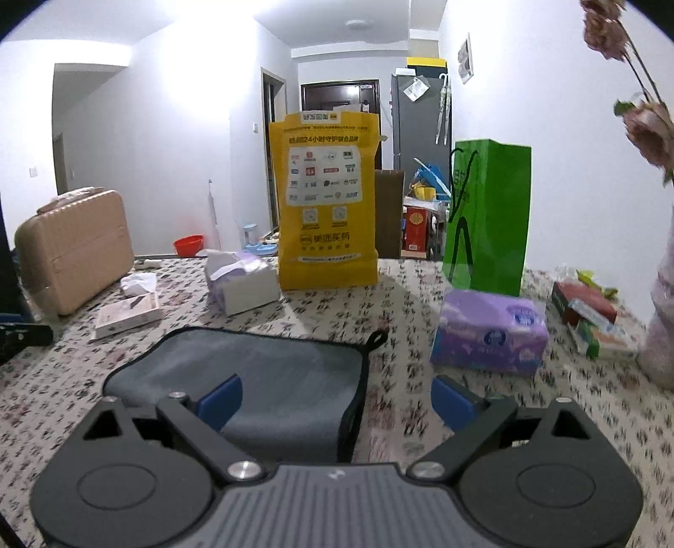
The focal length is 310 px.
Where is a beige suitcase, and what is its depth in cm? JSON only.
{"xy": [73, 250], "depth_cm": 48.3}
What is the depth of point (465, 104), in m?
1.851
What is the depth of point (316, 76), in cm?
373.6
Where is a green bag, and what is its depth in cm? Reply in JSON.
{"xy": [488, 221], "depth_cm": 41.8}
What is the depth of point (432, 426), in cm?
27.5
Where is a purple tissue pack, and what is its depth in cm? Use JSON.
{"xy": [488, 331], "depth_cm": 31.2}
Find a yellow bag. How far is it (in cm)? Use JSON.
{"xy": [324, 153], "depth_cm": 42.2}
